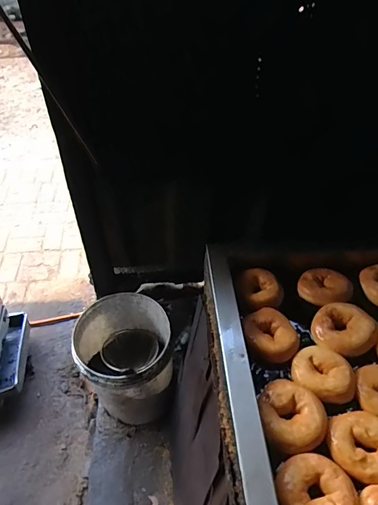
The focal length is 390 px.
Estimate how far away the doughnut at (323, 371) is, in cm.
66.4
